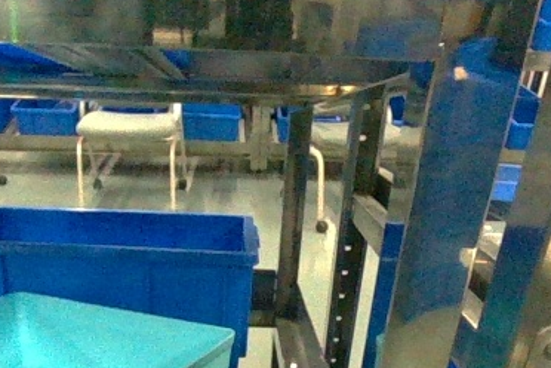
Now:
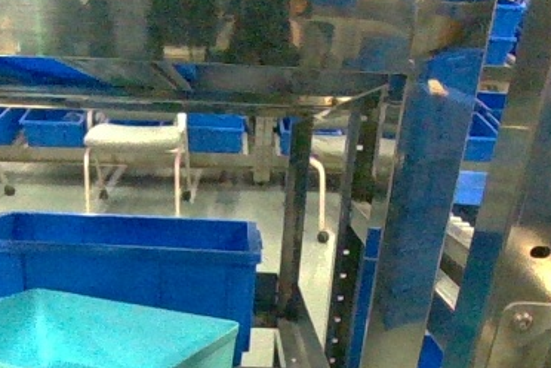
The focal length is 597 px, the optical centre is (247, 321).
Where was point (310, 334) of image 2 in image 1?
[309, 334]
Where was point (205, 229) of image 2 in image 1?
[199, 225]
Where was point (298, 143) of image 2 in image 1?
[297, 132]
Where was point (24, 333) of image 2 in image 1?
[6, 341]
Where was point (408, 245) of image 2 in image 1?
[432, 266]
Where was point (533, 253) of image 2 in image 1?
out of view
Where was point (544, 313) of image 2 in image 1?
out of view
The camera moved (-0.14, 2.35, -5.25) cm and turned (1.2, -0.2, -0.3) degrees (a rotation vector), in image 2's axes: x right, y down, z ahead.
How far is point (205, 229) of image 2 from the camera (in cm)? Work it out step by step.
Same point in image 1: (199, 225)
Lens distortion: small
Corrected for the turn = (199, 225) rotated by (-1.2, 0.2, 0.3) degrees = (202, 238)
Parallax in y = 238 - 229 = 9 px, too small to triangulate
Depth by eye: about 114.2 cm
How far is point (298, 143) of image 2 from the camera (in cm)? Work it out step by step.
Same point in image 1: (297, 132)
Lens distortion: small
Corrected for the turn = (297, 132) rotated by (-1.2, 0.2, 0.3) degrees = (300, 146)
Parallax in y = 146 - 143 = 3 px, too small to triangulate
Depth by eye: about 101.9 cm
